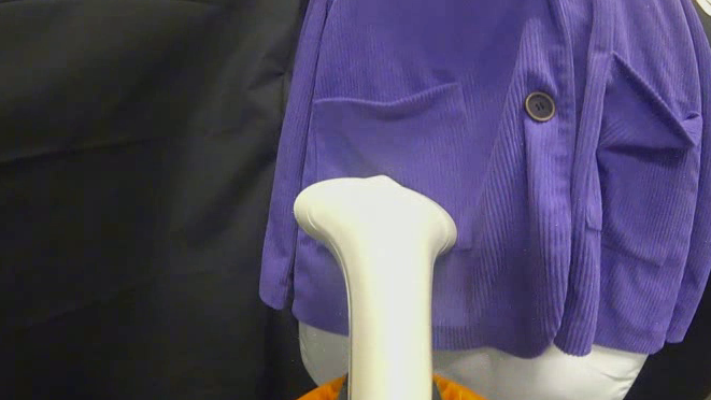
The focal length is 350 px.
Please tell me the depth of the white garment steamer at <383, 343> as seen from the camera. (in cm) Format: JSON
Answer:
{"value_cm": 11.9}
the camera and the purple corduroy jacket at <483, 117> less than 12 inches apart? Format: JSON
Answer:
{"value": true}
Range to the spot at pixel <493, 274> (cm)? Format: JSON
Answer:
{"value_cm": 21.0}
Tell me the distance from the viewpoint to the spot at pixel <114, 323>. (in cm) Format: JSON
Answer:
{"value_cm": 61.5}
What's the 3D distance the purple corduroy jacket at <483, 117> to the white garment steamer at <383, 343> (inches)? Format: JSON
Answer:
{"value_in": 7.2}
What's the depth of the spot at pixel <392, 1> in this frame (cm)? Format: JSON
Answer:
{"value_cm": 25.4}
